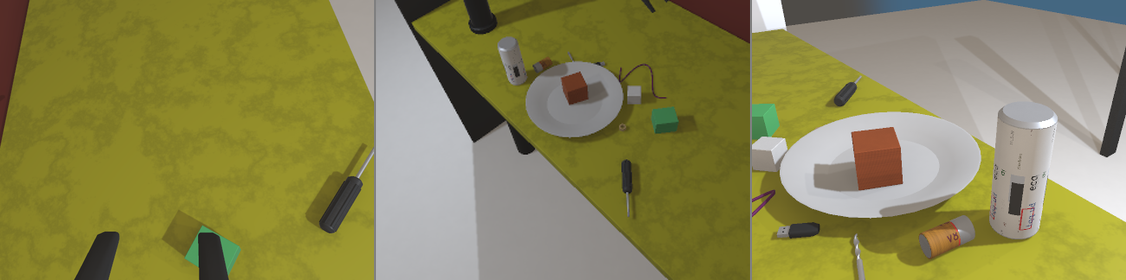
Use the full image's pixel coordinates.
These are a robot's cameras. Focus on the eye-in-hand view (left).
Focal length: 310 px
From the hand's current position, the screwdriver at x=343, y=200 is to the right.
In the gripper's forward direction, the gap from the tips to the screwdriver at x=343, y=200 measures 24.9 centimetres.
